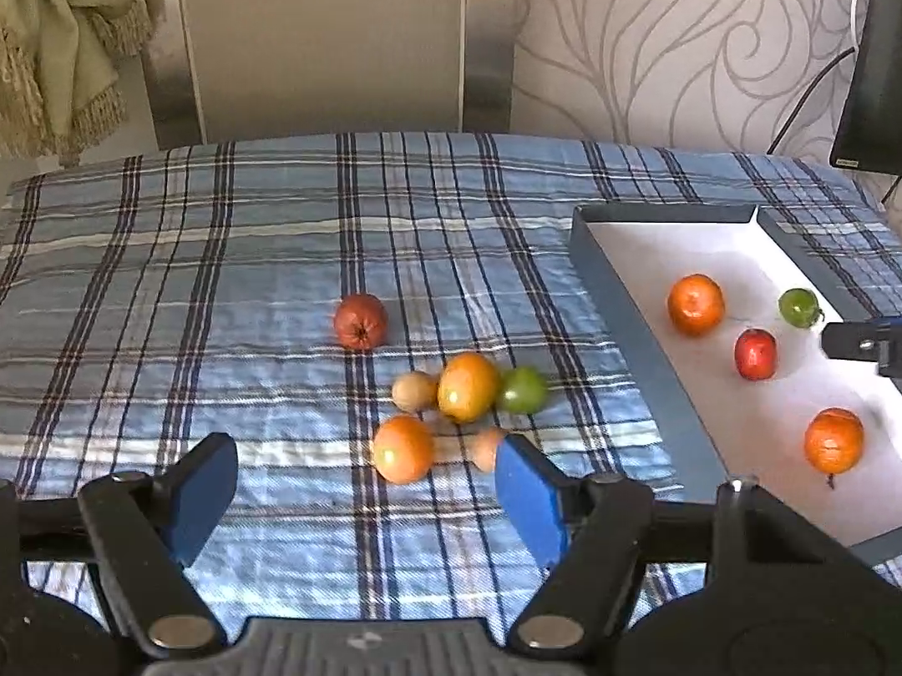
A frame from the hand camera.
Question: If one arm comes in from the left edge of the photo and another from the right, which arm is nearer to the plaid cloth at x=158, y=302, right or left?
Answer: left

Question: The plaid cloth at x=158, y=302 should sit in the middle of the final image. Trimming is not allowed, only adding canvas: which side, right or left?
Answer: left

